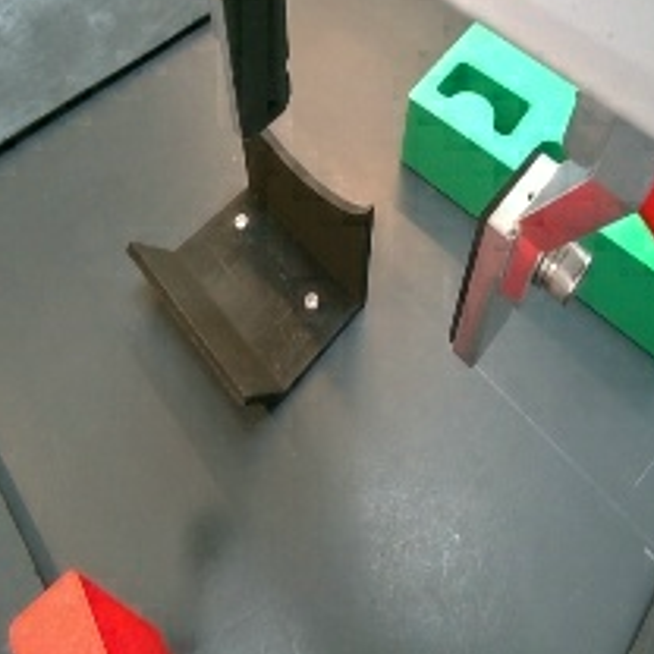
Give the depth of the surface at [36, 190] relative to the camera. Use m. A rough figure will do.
0.39 meters.
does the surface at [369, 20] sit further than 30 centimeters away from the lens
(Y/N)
Y.
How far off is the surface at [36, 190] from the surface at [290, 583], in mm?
309 millimeters.
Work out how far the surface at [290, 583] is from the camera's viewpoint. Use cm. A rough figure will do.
27 centimeters.
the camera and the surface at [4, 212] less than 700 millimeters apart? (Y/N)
Y.
